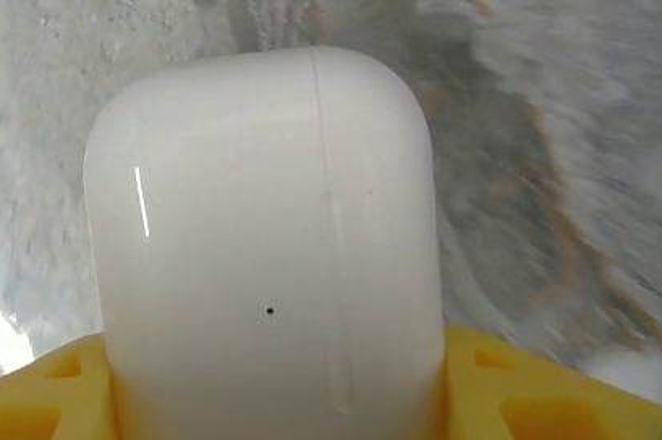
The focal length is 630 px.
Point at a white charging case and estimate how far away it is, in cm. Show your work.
Pixel: (259, 185)
Endpoints: (99, 291), (437, 263)
Apparent size = sqrt((437 - 99)^2 + (291 - 263)^2) = 339 px
True size ≈ 4.1 cm
Depth = focal length * true size / apparent size = 630 * 4.1 / 339 = 7.6 cm
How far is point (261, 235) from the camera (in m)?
0.072
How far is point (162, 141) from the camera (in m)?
0.073
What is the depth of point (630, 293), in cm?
13.3
